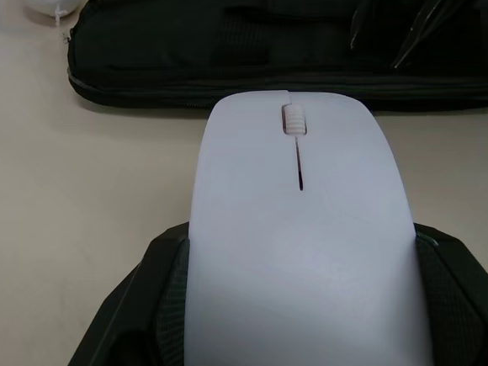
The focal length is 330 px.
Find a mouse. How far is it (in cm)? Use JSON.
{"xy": [307, 304], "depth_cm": 7.0}
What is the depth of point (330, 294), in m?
0.071
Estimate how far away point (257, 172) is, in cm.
8.7
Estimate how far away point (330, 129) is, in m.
0.098
